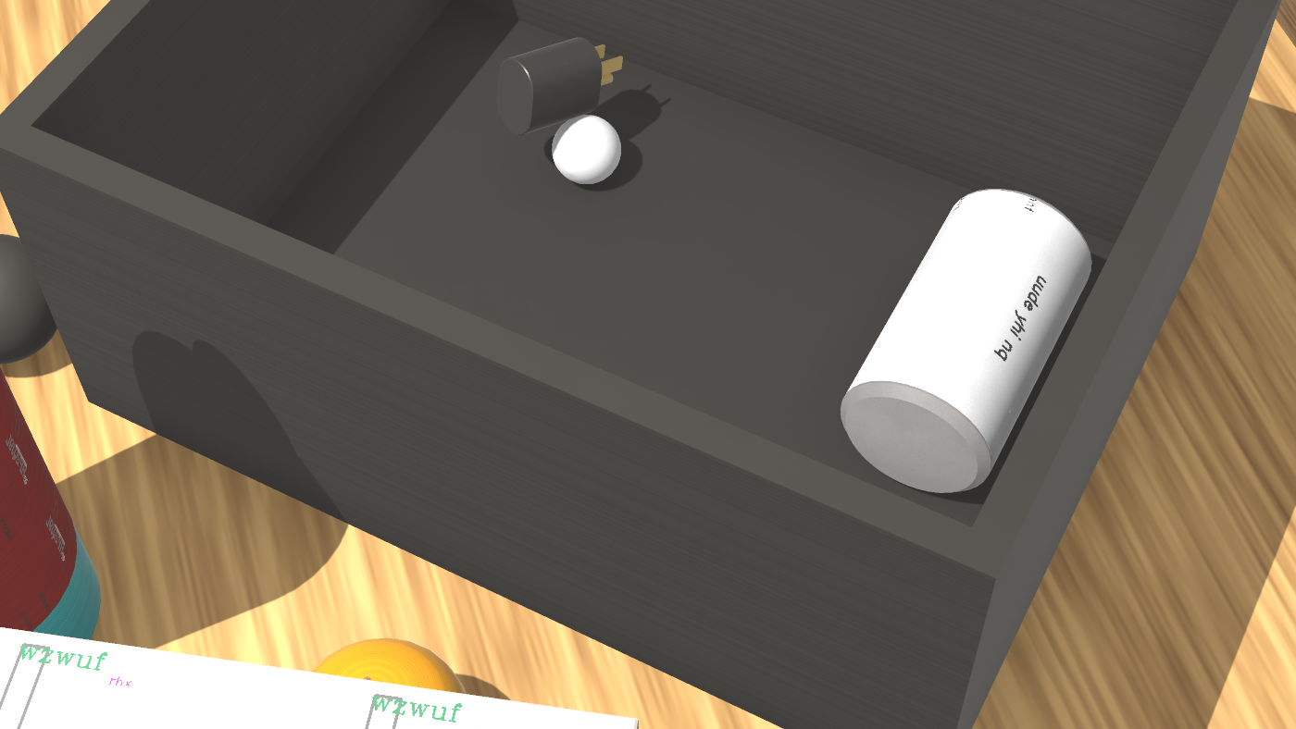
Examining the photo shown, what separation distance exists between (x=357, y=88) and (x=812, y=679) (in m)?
0.388

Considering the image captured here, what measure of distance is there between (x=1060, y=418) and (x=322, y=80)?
16.43 inches

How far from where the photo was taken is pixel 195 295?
73.9cm

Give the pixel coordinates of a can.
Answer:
(967, 341)

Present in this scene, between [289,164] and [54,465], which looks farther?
[289,164]

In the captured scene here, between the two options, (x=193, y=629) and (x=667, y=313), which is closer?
(x=193, y=629)

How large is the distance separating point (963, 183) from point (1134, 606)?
22.6 cm

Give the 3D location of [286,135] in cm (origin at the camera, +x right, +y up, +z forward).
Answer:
(-16.5, 10.4, 90.7)

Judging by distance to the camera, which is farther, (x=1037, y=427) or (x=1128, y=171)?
(x=1128, y=171)

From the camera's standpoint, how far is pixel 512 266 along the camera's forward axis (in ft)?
2.969

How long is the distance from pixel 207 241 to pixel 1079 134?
1.265 ft

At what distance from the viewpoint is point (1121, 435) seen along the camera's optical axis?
85.1 centimetres

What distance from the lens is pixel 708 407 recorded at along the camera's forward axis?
33.79 inches

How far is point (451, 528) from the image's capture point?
2.571ft

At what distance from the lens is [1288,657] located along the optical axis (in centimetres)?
78.9

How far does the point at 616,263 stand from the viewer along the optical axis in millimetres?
906

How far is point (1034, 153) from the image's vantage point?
0.890m

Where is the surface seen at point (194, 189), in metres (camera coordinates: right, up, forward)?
(-0.194, 0.075, 0.853)
